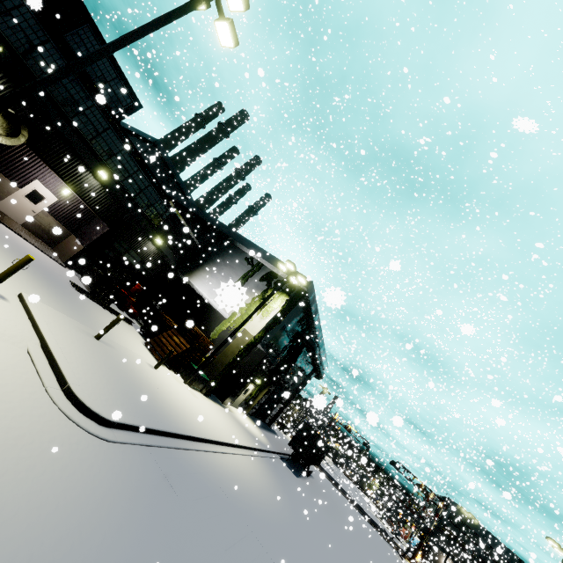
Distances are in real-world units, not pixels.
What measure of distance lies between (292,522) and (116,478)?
1050 cm

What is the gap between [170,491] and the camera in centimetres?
702

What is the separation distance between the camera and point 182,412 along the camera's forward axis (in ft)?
39.2

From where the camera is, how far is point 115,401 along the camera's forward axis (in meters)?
7.91

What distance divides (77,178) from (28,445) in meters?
15.5

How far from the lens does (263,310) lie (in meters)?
20.4

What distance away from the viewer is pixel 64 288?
44.5ft

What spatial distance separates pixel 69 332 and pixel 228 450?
8.87 meters

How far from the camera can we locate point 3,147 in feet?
42.5

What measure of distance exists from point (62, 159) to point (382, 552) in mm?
40969

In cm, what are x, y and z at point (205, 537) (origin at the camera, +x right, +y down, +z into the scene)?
(-179, 604, 663)

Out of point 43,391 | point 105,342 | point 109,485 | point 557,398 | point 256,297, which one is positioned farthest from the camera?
point 256,297

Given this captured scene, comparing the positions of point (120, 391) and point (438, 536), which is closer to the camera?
point (120, 391)

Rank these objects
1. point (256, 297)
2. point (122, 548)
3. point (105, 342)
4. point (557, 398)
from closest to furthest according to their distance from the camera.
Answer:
point (122, 548) → point (557, 398) → point (105, 342) → point (256, 297)

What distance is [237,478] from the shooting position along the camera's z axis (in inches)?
459

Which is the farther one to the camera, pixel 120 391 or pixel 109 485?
pixel 120 391

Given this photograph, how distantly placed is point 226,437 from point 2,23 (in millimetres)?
20392

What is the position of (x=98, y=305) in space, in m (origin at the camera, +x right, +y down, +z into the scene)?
(-10.50, 1.39, 16.19)

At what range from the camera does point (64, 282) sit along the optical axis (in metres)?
14.3

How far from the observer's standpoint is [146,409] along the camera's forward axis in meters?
9.16

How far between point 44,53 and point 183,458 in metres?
17.8

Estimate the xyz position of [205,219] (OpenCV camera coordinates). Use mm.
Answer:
(-7129, -5811, 26375)

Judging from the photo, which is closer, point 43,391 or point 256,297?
point 43,391
